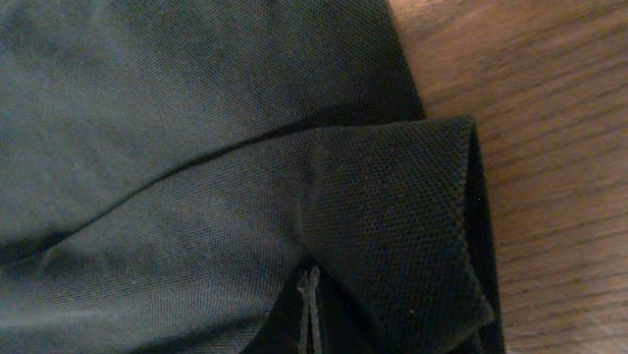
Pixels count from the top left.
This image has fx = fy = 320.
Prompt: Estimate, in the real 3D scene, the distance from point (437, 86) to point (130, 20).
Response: 10.8 centimeters

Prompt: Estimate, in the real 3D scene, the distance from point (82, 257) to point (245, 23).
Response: 12.2 centimeters

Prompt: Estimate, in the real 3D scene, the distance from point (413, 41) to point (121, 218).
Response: 12.4 centimeters

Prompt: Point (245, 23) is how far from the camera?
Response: 9.7 centimeters

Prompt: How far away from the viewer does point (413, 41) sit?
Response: 8.2 centimeters

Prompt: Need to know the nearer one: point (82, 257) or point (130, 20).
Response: Point (130, 20)

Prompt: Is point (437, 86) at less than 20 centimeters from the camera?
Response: Yes

